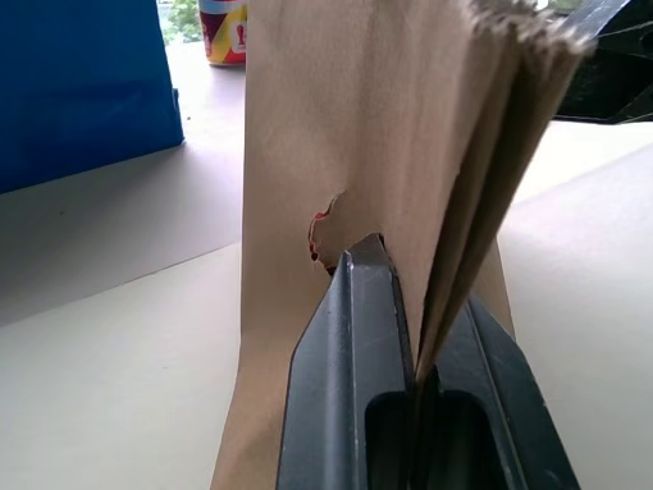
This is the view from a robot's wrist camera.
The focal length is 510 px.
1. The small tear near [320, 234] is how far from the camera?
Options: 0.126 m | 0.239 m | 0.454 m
0.126 m
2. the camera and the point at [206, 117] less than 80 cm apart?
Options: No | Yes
Yes
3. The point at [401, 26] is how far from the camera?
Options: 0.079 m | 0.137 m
0.079 m
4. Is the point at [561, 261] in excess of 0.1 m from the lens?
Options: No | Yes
Yes
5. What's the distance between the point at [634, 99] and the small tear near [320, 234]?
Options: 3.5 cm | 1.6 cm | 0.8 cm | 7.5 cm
7.5 cm
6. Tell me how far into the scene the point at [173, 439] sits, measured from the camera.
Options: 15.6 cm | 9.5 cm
15.6 cm
